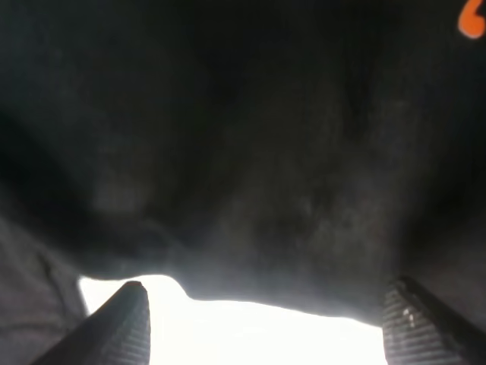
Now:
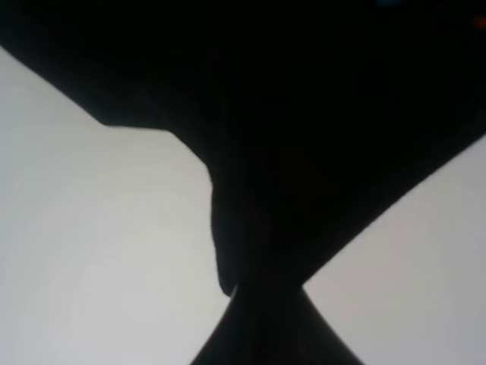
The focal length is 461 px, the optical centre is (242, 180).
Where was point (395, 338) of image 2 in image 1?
out of view
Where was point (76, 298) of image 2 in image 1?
out of view
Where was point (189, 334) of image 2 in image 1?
out of view
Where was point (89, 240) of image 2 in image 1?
out of view
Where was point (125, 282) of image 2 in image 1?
out of view
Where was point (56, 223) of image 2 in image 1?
out of view
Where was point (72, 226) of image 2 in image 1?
out of view
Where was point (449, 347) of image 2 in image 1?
out of view
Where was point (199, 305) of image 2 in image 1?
out of view
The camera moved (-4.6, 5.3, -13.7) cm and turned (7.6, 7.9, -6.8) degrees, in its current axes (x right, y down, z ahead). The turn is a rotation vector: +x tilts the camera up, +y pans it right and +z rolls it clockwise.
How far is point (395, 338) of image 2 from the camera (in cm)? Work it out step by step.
Match in image 1: out of view, so can't triangulate
Depth ≈ 30.2 cm
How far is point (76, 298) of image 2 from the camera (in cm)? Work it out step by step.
Match in image 1: out of view, so can't triangulate
Depth ≈ 31.8 cm
